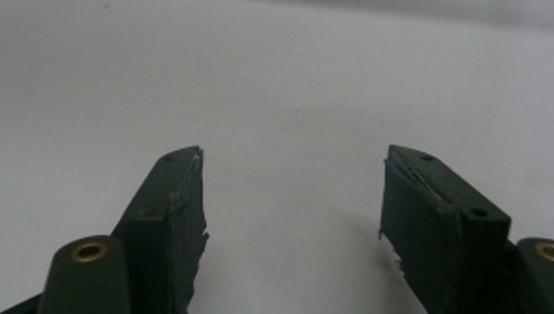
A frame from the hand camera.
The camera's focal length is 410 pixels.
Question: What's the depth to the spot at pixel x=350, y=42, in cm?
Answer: 17.2 cm

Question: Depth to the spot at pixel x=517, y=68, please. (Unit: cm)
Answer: 15.3 cm

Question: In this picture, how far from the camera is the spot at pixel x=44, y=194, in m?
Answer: 0.145 m

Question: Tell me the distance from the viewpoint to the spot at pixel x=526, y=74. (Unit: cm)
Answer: 15.0 cm

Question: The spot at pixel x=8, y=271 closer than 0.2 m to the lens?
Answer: yes

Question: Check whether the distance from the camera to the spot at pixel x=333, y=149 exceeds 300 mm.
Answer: no

